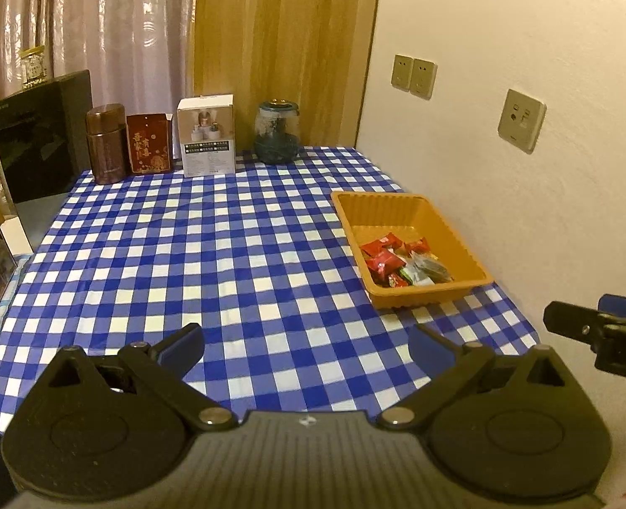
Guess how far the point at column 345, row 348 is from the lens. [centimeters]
39.5 cm
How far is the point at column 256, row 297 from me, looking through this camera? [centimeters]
45.3 cm
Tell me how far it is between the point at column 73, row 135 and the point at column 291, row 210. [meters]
0.770 m
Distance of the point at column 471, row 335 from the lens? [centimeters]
42.2 cm
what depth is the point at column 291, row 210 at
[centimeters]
65.1 cm
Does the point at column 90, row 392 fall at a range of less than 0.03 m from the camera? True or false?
false
